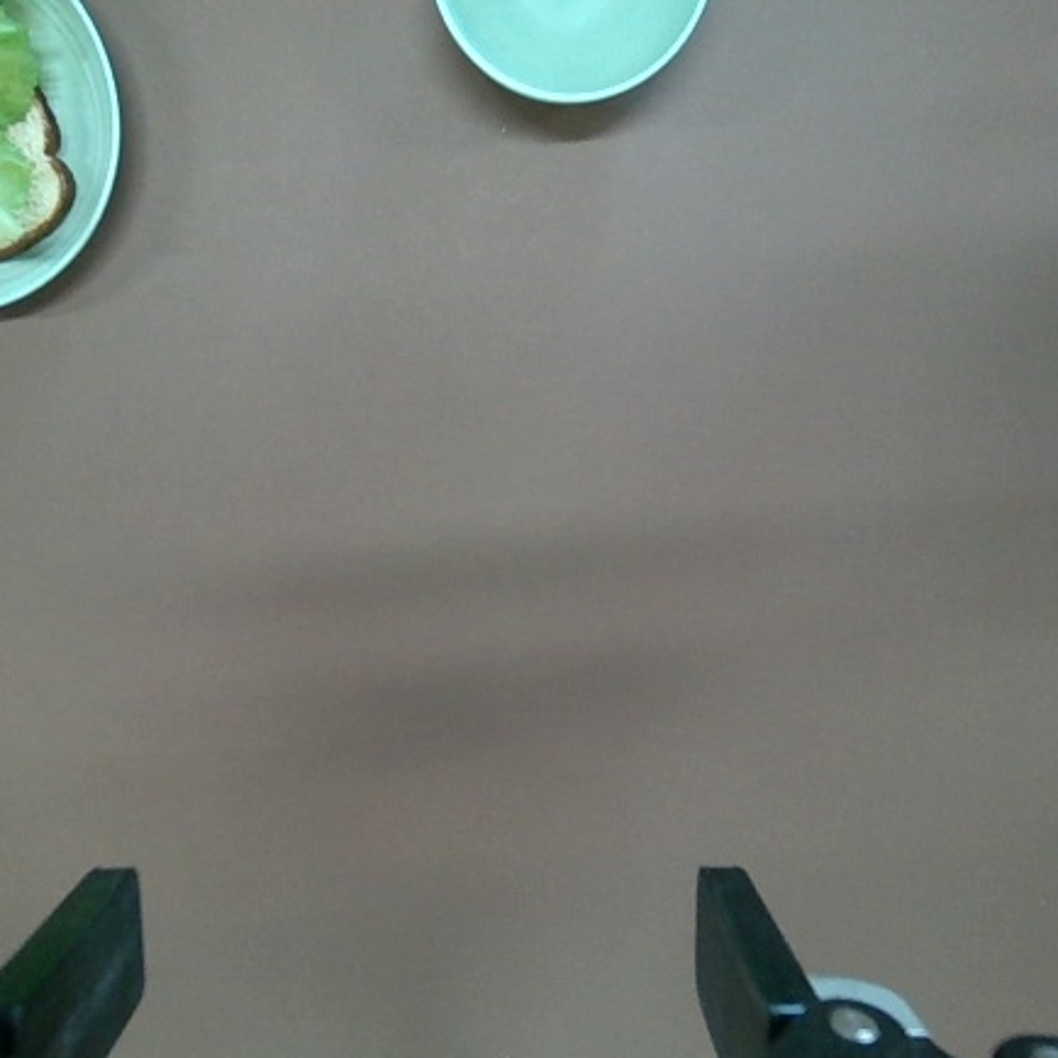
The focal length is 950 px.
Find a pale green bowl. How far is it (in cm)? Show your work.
Location: (571, 10)
Edges: (444, 20), (698, 20)
Span in pixels = 698 - 444 = 254 px
Real span ≈ 12.3 cm
Distance = focal length × real span / span in pixels = 950 × 12.3 / 254 = 46.0 cm
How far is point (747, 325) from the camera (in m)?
0.526
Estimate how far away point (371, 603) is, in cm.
55.8
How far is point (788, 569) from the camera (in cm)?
55.3
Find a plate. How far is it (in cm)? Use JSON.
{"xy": [93, 110], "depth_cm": 49.6}
